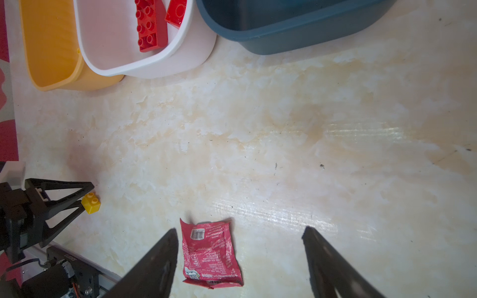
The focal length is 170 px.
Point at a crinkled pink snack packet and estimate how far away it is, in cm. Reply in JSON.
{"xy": [211, 266], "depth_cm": 20.6}
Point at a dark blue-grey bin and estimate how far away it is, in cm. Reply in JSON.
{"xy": [272, 26], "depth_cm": 11.1}
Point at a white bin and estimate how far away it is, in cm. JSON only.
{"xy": [106, 22], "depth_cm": 21.7}
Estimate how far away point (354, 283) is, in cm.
5.9
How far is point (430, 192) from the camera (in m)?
0.135
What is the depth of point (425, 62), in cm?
13.1
